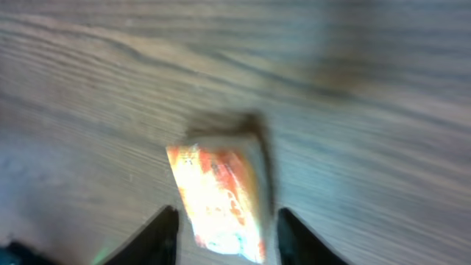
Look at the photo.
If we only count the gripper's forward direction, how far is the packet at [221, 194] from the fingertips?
Approx. 3.1 centimetres.

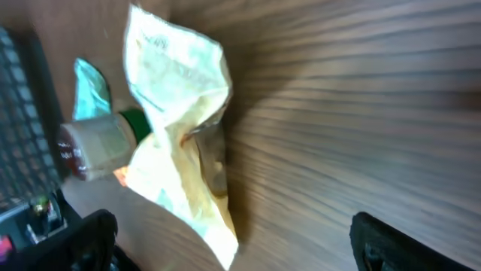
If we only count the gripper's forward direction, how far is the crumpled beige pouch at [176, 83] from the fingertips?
Approx. 6.9 centimetres.

